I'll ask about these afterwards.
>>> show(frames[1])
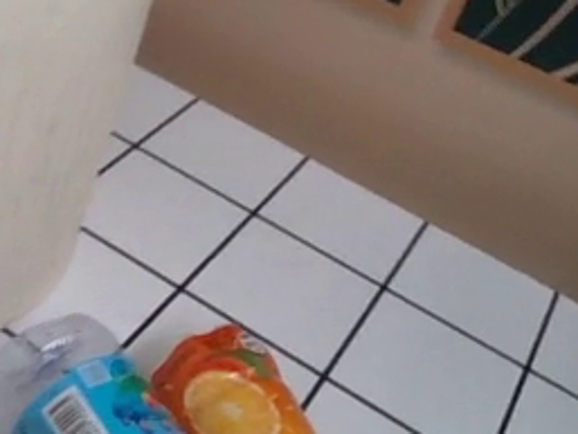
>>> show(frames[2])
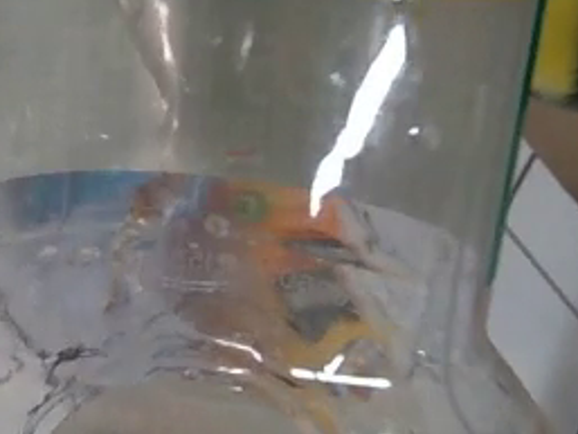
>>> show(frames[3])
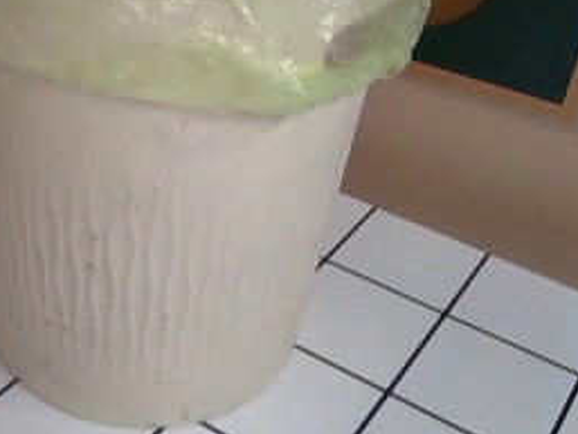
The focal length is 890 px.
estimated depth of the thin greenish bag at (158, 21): 372 millimetres.
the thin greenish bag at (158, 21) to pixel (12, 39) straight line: 70 millimetres.
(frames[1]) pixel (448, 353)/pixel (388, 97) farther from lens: Pixel (388, 97).
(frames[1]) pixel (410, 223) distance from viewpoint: 671 millimetres.
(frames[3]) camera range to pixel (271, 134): 432 millimetres.
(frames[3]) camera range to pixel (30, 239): 472 millimetres.
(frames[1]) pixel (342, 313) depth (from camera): 575 millimetres.
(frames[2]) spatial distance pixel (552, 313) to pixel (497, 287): 45 millimetres.
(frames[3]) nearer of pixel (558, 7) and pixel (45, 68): Pixel (45, 68).
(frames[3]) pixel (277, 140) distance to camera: 437 millimetres.
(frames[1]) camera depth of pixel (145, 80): 711 millimetres.
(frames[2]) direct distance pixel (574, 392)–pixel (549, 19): 413 millimetres.
